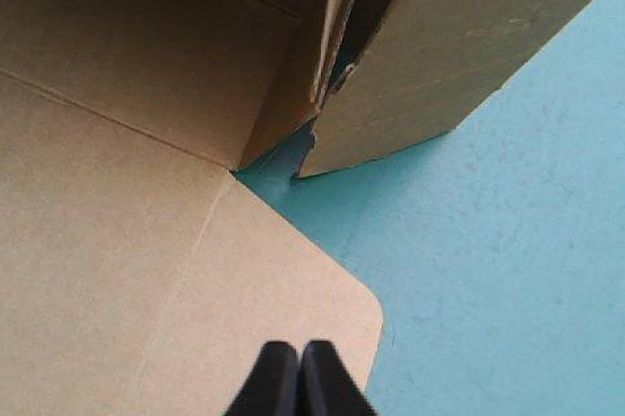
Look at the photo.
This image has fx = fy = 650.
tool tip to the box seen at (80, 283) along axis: 0.151 meters
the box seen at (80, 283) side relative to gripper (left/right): left
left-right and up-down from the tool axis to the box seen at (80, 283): 0.092 meters left; 0.054 meters down
